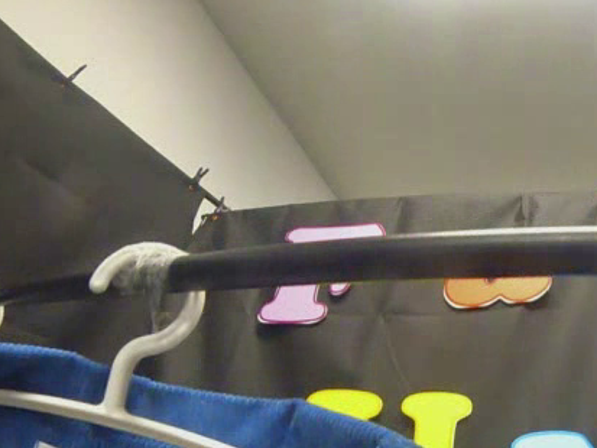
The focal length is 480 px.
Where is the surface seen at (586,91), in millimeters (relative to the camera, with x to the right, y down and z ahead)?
(1284, -820, 1865)

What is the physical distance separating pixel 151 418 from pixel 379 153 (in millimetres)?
2692

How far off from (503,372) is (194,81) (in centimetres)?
201.2

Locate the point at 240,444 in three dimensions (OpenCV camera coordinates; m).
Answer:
(-0.030, 0.102, 0.176)

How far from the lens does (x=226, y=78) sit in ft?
7.607

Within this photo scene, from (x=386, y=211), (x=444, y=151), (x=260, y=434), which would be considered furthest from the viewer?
(x=444, y=151)

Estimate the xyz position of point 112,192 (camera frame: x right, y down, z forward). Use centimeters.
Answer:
(-51.2, -12.1, 119.2)

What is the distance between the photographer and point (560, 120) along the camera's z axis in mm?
2086

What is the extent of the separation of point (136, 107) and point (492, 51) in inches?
61.71

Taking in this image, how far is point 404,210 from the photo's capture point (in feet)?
3.568

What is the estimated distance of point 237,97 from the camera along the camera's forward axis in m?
2.403

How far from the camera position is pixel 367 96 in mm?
2411

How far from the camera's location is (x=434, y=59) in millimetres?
2066

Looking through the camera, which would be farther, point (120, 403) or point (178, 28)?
point (178, 28)

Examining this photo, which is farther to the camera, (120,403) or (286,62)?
(286,62)

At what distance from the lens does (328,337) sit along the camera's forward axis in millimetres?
913

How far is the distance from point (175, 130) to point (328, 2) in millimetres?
925

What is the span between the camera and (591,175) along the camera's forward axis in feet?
7.480

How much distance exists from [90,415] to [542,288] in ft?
2.738

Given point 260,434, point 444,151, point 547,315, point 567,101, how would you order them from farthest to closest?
point 444,151 > point 567,101 > point 547,315 > point 260,434

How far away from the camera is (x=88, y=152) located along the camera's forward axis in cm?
115.2

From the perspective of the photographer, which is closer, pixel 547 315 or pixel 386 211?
pixel 547 315

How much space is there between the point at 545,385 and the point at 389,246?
692mm
